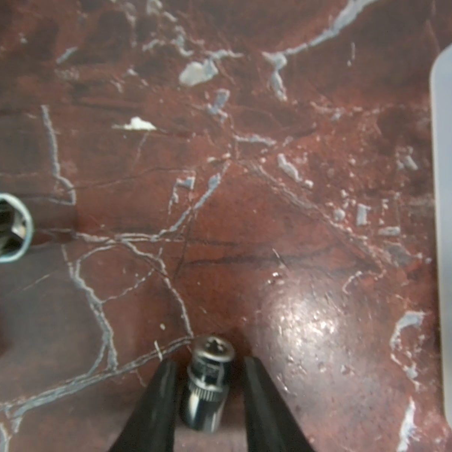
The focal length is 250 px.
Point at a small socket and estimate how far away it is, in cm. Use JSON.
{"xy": [206, 381], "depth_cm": 9.0}
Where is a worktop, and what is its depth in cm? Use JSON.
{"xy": [239, 176], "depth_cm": 9.1}
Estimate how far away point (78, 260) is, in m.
0.094
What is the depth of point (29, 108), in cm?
8.8
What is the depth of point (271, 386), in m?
0.077
